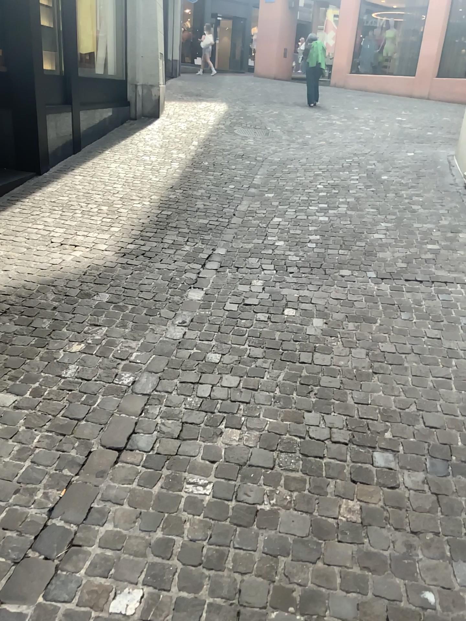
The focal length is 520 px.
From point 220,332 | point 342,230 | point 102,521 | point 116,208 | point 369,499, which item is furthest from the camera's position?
point 116,208

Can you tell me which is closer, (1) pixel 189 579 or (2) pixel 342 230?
(1) pixel 189 579

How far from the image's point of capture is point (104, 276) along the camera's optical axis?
3.68 metres

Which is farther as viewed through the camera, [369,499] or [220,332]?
[220,332]

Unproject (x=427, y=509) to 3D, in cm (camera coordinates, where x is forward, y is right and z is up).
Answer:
(195, 74, -78)

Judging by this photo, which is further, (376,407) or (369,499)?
(376,407)

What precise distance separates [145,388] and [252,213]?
278cm

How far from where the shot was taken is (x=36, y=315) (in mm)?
3154

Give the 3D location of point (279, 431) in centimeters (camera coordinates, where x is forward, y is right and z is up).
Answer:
(232, 21, -58)

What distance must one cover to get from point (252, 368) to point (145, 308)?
0.93 metres

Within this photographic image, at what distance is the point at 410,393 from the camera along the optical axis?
2.58 m

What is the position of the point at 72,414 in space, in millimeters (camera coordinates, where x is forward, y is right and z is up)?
(2375, -734, -512)

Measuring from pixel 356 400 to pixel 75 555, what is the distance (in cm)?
144

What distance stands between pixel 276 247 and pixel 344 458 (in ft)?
7.85

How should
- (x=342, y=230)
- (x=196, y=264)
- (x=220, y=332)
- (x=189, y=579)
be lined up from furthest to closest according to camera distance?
1. (x=342, y=230)
2. (x=196, y=264)
3. (x=220, y=332)
4. (x=189, y=579)

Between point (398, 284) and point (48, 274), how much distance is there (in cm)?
249

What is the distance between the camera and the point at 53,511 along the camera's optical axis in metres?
1.88

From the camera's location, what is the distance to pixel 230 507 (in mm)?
1936

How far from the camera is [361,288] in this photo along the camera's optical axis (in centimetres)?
363

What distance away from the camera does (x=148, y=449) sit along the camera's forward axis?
2.21m

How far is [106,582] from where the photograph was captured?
164 centimetres

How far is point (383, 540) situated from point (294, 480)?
1.32 feet

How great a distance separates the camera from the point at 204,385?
2.63 m
